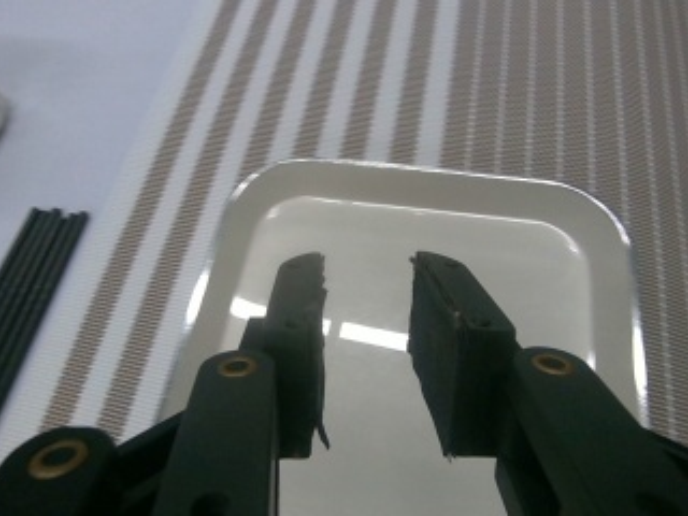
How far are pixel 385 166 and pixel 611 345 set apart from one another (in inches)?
4.21

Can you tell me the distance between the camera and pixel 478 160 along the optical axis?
20.9 centimetres

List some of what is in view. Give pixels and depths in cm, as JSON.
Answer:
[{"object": "tray", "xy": [517, 231], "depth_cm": 19.0}]

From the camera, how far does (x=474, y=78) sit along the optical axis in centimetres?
23.0

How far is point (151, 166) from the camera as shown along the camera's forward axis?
22.4 centimetres

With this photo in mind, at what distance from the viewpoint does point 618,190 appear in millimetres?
198

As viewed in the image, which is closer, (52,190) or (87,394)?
(87,394)

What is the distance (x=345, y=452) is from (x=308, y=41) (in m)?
0.205

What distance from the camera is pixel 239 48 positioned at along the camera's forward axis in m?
0.254

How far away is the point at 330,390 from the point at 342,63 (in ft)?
0.543

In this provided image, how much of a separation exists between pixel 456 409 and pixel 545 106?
18.7cm

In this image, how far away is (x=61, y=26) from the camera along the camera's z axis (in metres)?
0.276

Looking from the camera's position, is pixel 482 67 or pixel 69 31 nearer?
pixel 482 67

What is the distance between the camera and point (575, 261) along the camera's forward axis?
0.183m

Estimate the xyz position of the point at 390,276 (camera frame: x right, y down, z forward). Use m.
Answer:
(0.018, 0.007, 0.187)

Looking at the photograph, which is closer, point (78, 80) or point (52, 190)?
point (52, 190)

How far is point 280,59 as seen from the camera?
0.812 feet

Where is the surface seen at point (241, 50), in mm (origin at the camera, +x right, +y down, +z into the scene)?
(-56, -113, 253)
